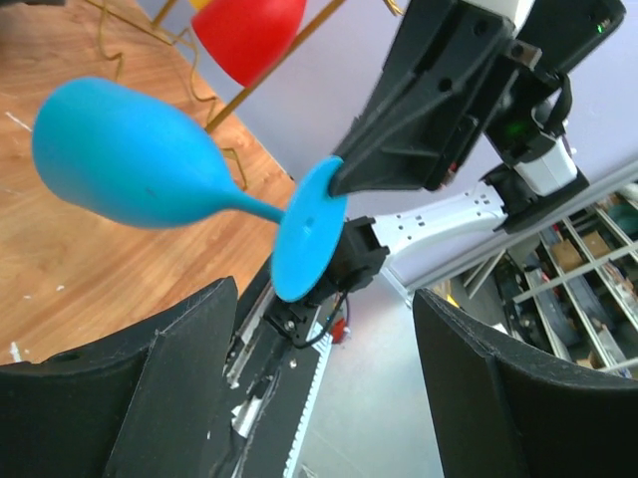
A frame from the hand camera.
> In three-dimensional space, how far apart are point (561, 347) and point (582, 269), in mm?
959
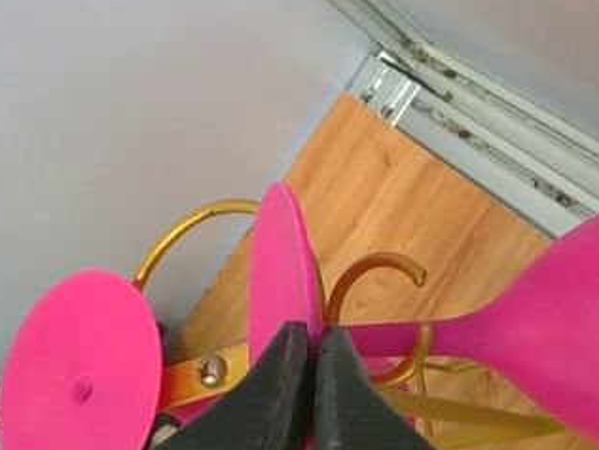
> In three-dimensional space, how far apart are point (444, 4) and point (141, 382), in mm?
357
